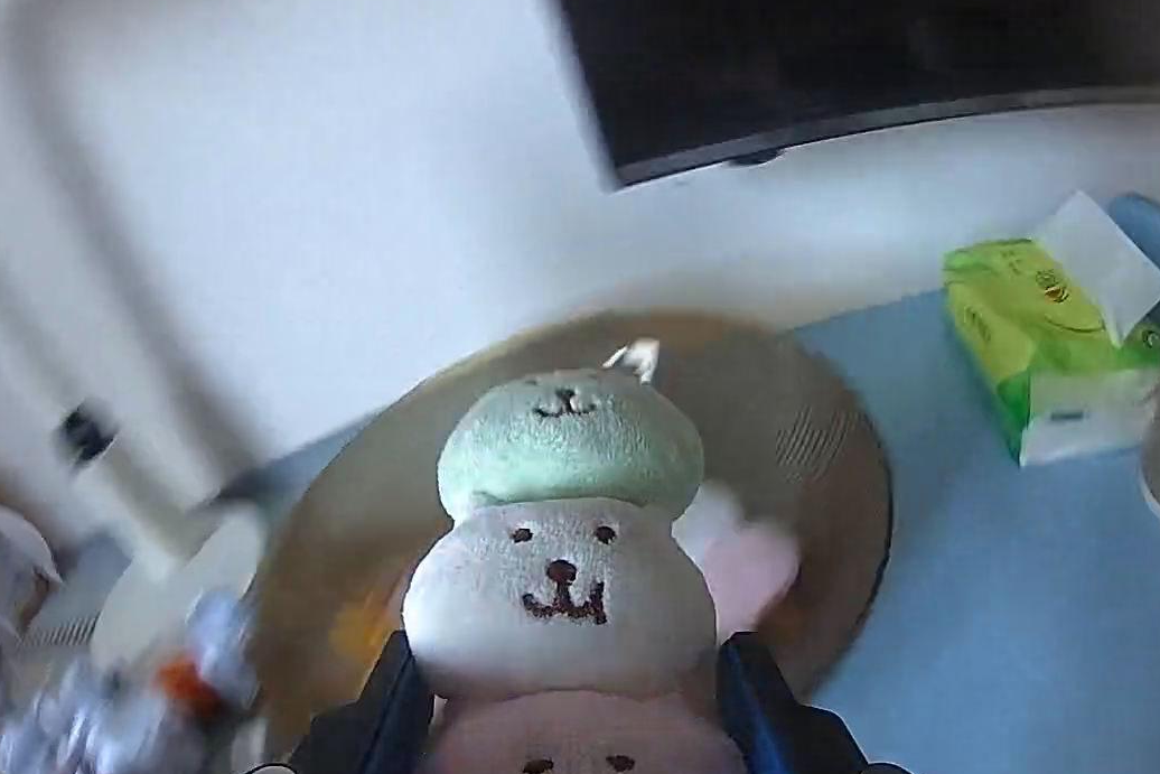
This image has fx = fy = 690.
Query: With col = 1 - int(2 * x / width), which index would the green tissue pack get, column 0 or column 1?
Result: column 0
Query: If you number the objects in this photo along a horizontal line so that the green tissue pack gets a larger number than the plush toy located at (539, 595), do you start counting from the right or left?
Result: left
